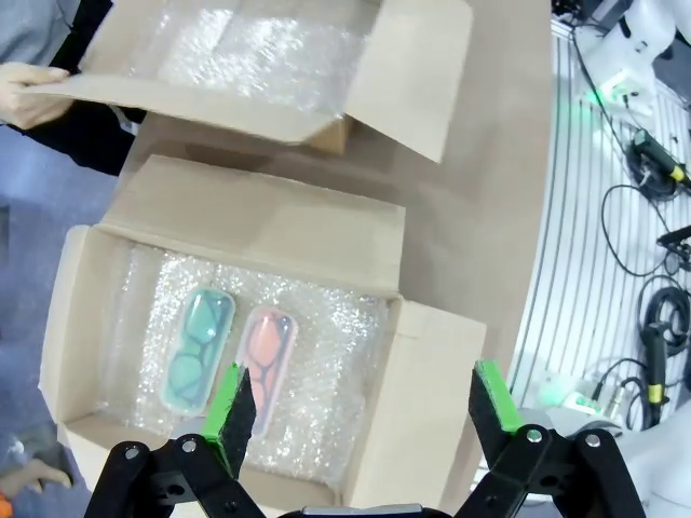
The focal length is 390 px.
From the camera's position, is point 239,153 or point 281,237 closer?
point 281,237

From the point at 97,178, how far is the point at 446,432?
63.59 inches

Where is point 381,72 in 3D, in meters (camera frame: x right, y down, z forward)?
(0.038, -0.200, 0.374)

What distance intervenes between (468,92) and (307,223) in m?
0.33

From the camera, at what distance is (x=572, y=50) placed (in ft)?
2.40

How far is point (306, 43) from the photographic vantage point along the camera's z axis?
0.47 m

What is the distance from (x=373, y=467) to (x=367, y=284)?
18.9cm

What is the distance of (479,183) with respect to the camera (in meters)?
0.51

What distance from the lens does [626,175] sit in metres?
0.69

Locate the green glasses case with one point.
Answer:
(195, 348)

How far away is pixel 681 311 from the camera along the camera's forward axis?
0.63 m

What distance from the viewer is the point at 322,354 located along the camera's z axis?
0.47 metres

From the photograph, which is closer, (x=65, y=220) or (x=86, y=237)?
(x=86, y=237)

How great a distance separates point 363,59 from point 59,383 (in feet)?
1.63

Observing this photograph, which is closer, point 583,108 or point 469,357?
point 469,357

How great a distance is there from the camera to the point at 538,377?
61.0 centimetres

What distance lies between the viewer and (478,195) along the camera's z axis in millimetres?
509

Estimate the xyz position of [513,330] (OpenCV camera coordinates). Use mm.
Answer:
(224, 88, 485)
